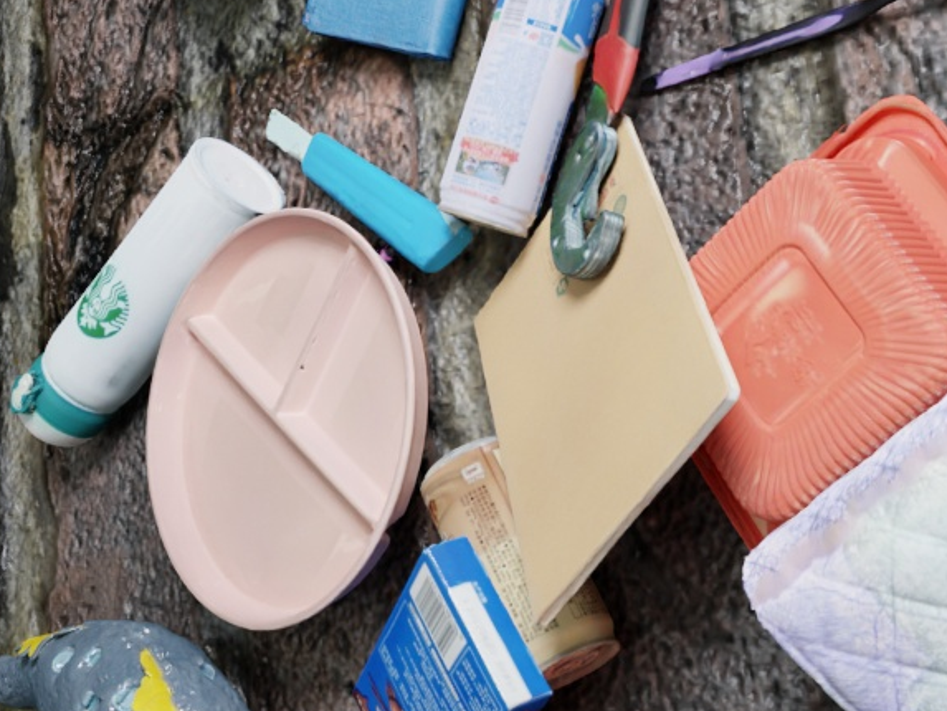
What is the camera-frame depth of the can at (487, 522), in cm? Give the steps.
Edge pixels: (446, 453), (594, 671)
Actual span parallel to the image plane ≈ 12.9 cm
Span in the image = √((594 - 446)² + (671 - 453)²) = 263 px
Focal length ≈ 1520 px
Depth = focal length · actual span / span in the image = 1520 · 12.9 / 263 = 74.6 cm
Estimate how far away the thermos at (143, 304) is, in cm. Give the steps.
Edge pixels: (252, 156), (33, 436)
Actual span parallel to the image plane ≈ 22.2 cm
Span in the image = √((252 - 33)² + (436 - 156)²) = 355 px
Depth = focal length · actual span / span in the image = 1520 · 22.2 / 355 = 95.1 cm
